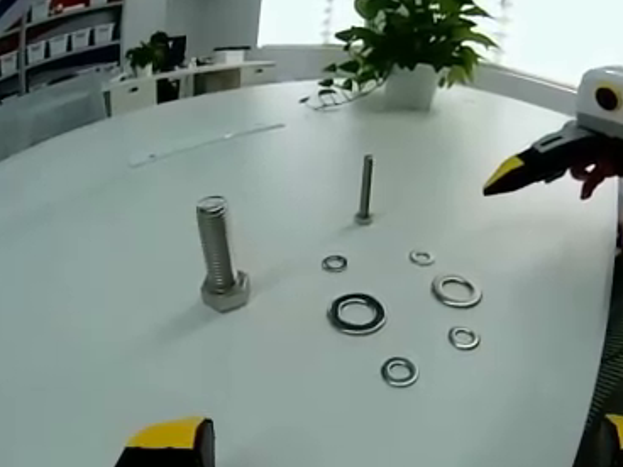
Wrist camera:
closest to lens, pixel 369,418 or pixel 578,27: pixel 369,418
closest to lens, pixel 364,318 or pixel 589,49: pixel 364,318
closest to lens, pixel 618,246 or pixel 137,97: pixel 618,246
